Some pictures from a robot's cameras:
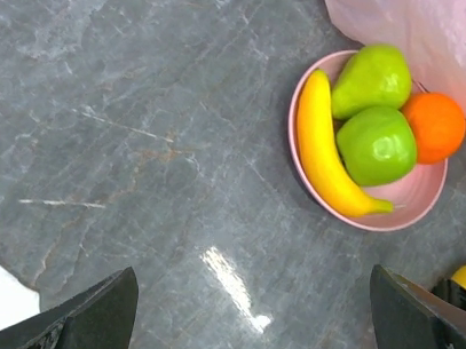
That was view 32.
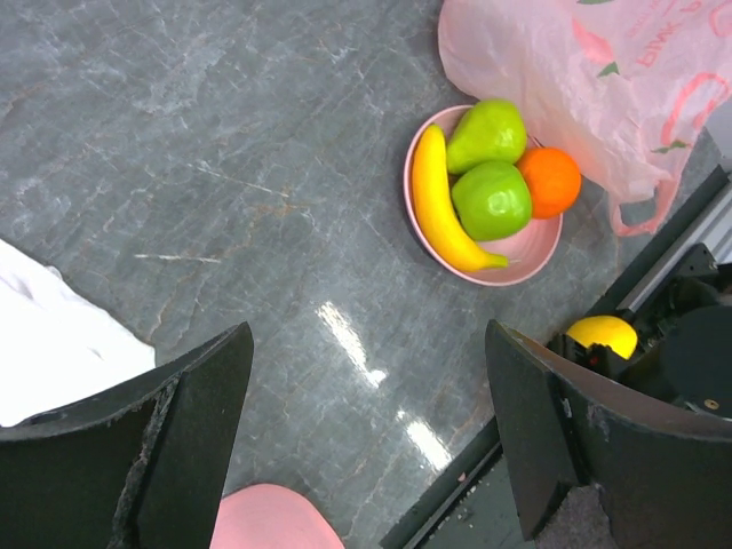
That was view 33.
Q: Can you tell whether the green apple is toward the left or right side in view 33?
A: right
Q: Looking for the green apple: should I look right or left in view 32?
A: right
